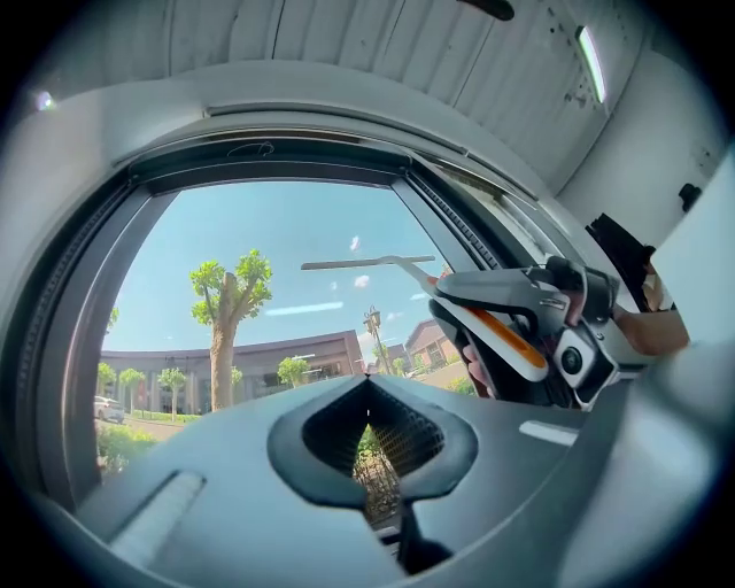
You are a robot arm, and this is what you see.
Between the spot at pixel [479, 227] and the spot at pixel [402, 168], which is at greater depth?
=> spot at pixel [402, 168]
Estimate the camera's range to the spot at pixel [227, 167]. Answer in centimetres. Number only.
=> 27
distance camera the spot at pixel [449, 208]
Answer in centimetres. Number only.
=> 32
Is distance camera to the spot at pixel [442, 288] smaller than 9.7 cm?
=> No
